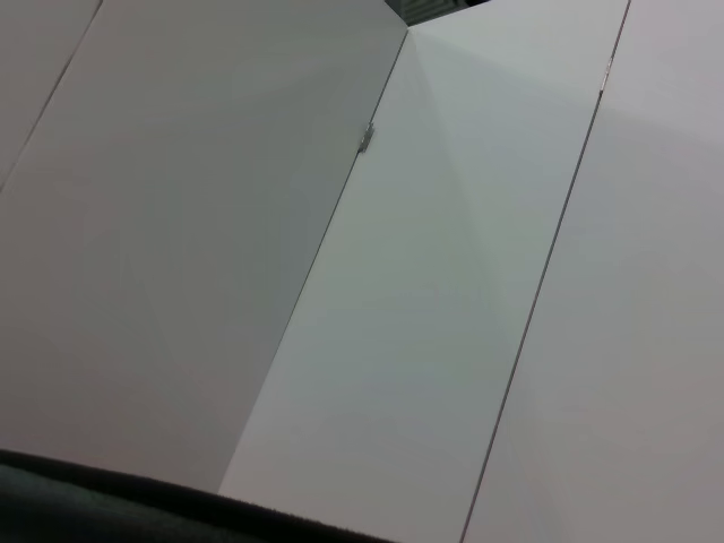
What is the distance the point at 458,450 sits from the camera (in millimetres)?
697

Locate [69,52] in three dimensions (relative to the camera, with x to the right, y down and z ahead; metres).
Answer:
(-0.324, -0.238, 0.747)

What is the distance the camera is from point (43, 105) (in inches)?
28.89

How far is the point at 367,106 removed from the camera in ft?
3.37

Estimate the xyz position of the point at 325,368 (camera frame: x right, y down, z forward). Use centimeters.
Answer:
(-5.7, 12.2, 87.8)

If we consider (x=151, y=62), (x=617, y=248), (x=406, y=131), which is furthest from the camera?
(x=406, y=131)

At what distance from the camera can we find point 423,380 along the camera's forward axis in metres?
0.76

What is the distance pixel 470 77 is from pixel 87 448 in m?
0.67

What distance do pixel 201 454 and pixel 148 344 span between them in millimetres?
167

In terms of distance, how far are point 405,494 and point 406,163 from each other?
0.44m

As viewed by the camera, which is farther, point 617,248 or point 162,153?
point 162,153

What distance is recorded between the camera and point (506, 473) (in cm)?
65.2

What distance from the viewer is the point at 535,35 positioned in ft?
2.87

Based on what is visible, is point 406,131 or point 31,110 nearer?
point 31,110

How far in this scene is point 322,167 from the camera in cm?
98.4

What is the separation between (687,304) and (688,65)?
0.27m

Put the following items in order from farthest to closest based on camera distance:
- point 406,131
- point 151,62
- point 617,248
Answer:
1. point 406,131
2. point 151,62
3. point 617,248

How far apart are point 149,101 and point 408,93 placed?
14.71 inches

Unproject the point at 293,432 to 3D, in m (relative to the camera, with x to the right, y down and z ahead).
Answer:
(-0.096, 0.202, 0.867)

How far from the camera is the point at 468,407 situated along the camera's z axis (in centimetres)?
71.1

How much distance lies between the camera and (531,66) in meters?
0.86

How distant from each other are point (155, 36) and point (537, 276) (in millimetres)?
517
